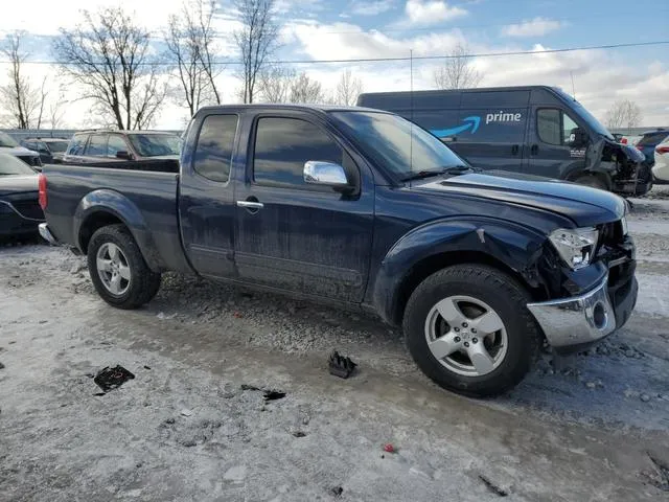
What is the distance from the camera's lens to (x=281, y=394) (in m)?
3.34

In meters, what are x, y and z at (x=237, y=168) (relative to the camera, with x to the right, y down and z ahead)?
(-0.76, -0.65, 4.10)

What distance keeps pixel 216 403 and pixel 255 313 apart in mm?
1634

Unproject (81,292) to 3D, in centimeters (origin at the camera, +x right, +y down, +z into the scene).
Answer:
(-270, 44, 554)

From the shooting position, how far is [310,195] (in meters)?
3.74

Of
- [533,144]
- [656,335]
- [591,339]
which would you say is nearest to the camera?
[591,339]

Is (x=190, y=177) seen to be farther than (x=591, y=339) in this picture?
Yes

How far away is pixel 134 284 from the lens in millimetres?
4789

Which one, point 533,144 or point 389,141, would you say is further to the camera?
point 533,144

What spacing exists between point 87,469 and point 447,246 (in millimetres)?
2305

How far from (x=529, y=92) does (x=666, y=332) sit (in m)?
6.36

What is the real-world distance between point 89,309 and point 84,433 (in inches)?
92.6

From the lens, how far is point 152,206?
4570 mm

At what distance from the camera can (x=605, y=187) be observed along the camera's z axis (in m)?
9.55

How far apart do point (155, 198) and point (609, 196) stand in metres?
3.58

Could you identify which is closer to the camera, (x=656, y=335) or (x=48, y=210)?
(x=656, y=335)

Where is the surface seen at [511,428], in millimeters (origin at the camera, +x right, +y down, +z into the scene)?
(1007, 1007, 2959)

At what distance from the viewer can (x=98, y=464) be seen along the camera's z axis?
8.60 feet

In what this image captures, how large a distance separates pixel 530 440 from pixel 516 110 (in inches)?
318

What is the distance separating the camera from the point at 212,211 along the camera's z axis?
420 centimetres

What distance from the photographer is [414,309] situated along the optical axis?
332cm

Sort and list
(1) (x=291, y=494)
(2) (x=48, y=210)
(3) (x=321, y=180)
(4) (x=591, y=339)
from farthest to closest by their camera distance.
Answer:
(2) (x=48, y=210)
(3) (x=321, y=180)
(4) (x=591, y=339)
(1) (x=291, y=494)

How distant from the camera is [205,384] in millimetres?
3471
